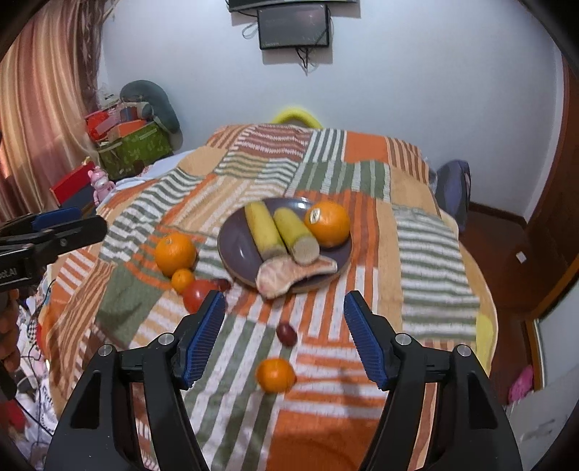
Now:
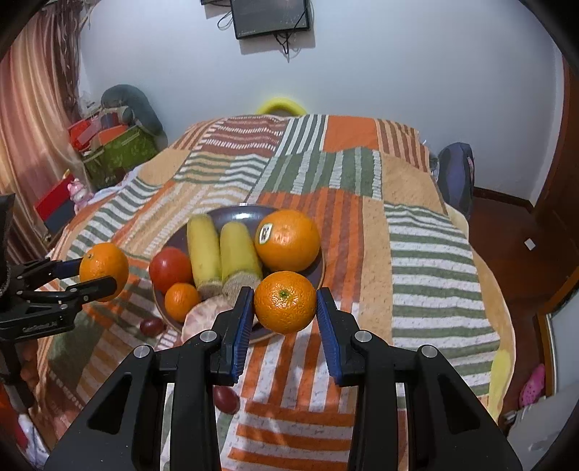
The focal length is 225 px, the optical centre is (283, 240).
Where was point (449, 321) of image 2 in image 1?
[441, 286]
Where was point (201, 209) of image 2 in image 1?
[247, 198]
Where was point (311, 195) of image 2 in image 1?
[337, 195]
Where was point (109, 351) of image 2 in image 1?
[173, 308]
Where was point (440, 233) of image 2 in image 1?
[434, 228]
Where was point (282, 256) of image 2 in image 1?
[327, 232]
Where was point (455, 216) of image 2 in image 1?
[447, 218]
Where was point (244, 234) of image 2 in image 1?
[295, 216]
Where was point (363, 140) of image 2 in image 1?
[376, 154]
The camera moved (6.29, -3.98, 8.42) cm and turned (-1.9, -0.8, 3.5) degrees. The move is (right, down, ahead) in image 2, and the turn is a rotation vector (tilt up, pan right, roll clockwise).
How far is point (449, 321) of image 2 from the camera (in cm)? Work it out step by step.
Same point in image 1: (441, 286)
Lens distortion: too large to triangulate
Depth ~ 16.9 cm
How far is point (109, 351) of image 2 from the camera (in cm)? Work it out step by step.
Same point in image 1: (173, 308)
Lens distortion: too large to triangulate
Depth ~ 17.5 cm
